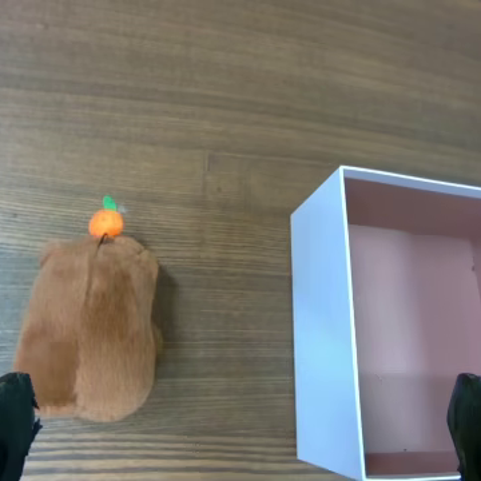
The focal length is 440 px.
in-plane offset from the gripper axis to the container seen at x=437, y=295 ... 17 centimeters to the right, 14 centimeters down
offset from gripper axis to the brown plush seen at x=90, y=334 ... 8 centimeters to the left, 7 centimeters down
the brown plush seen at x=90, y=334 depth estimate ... 22 centimeters
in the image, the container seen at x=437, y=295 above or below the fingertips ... above
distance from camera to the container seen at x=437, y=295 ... 39 centimeters
